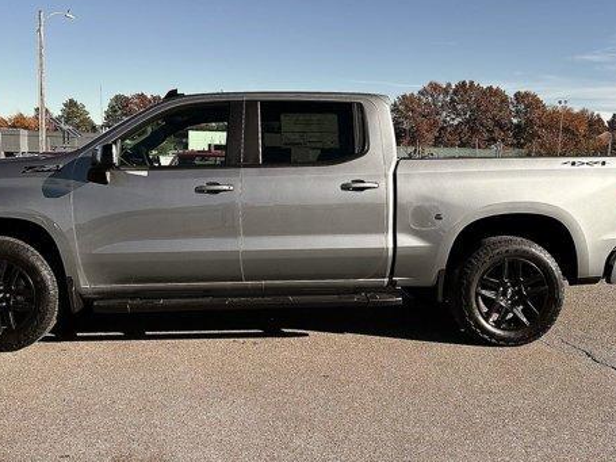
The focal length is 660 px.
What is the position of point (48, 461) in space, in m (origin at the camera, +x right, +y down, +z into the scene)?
(-1.31, 1.16, 3.24)

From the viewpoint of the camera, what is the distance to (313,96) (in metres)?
5.19

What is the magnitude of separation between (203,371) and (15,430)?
134cm

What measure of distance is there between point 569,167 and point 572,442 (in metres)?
2.40

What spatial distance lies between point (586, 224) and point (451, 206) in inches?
42.7

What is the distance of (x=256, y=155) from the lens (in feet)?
16.5

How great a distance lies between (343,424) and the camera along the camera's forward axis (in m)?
3.75

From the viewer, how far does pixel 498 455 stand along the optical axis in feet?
11.3

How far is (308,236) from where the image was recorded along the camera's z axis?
4.99 meters

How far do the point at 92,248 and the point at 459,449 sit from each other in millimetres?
2940

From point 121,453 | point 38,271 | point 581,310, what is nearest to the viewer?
point 121,453

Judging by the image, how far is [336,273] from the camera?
5.12m

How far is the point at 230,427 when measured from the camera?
3.69 m

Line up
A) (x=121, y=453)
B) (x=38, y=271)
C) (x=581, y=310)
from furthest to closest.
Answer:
(x=581, y=310), (x=38, y=271), (x=121, y=453)

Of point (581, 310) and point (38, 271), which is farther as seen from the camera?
point (581, 310)

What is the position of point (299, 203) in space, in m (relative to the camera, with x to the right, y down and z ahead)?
(-0.06, -0.20, 4.95)

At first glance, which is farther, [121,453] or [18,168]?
[18,168]

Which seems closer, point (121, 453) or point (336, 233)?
point (121, 453)

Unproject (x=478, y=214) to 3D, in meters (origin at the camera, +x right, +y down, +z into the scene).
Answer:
(1.31, -0.13, 5.14)

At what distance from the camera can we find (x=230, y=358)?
4.86 metres

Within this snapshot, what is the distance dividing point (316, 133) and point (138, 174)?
1.40m

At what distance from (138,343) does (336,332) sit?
1651 millimetres

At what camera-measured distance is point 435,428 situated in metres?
3.74
